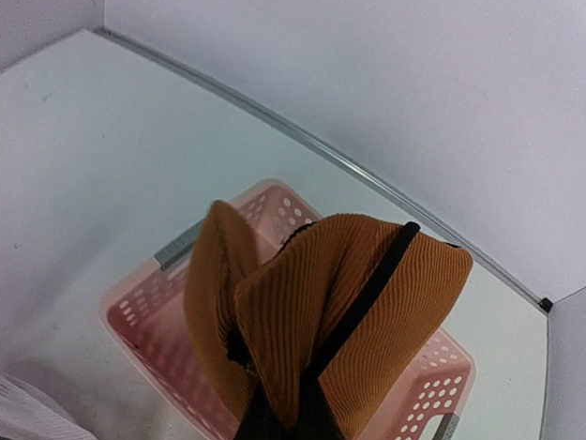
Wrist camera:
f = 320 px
- depth offset the spot at pixel (207, 30) relative to the spot at pixel (39, 148): 159 mm
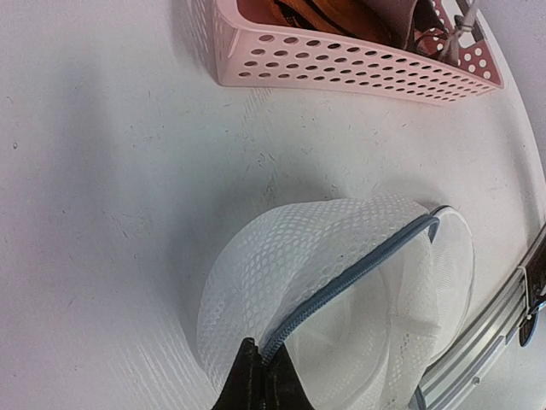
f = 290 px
- depth offset the spot at pixel (508, 166) relative to the spot at pixel (229, 49): 185 mm
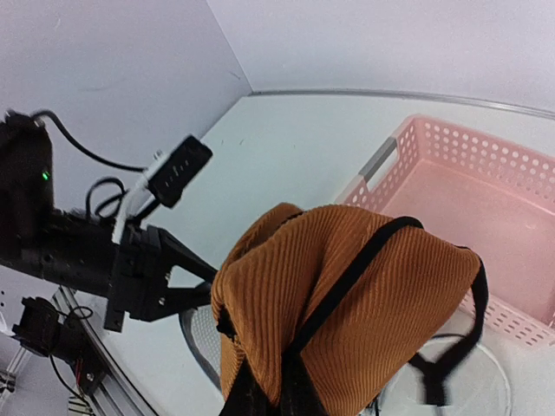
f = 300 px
- depth offset the spot at pixel (494, 38) relative to the spot at pixel (264, 361): 306 mm
